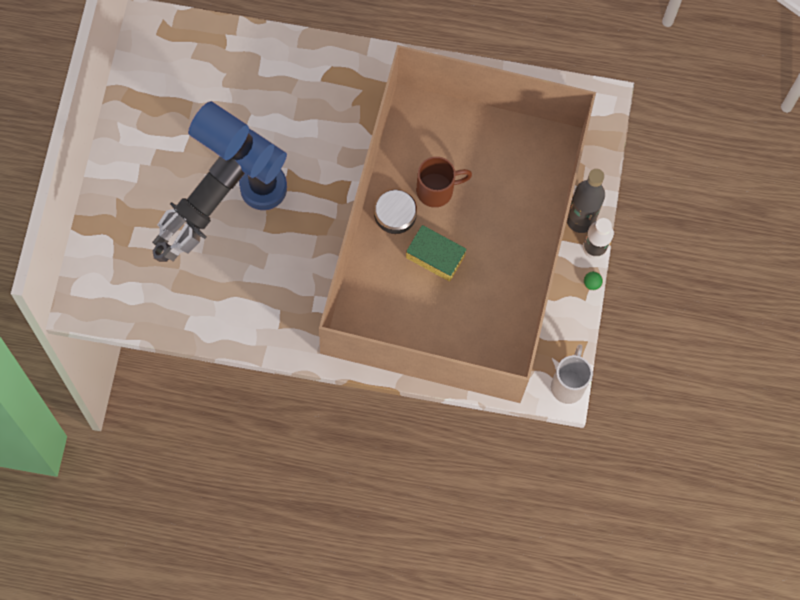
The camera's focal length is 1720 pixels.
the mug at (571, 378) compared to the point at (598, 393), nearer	The mug at (571, 378).
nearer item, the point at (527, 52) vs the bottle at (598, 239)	The bottle at (598, 239).
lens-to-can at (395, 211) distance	3.4 m.
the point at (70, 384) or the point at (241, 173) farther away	The point at (70, 384).
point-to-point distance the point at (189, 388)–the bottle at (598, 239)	1.3 m.
